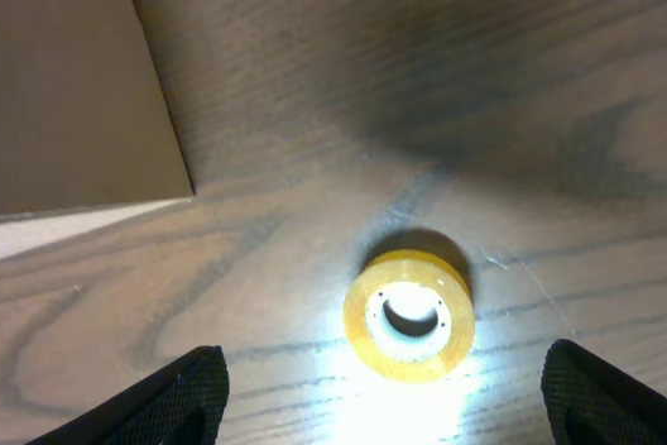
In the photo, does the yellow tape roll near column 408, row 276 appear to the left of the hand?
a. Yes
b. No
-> b
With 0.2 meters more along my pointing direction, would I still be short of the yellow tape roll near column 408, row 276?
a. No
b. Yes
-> a
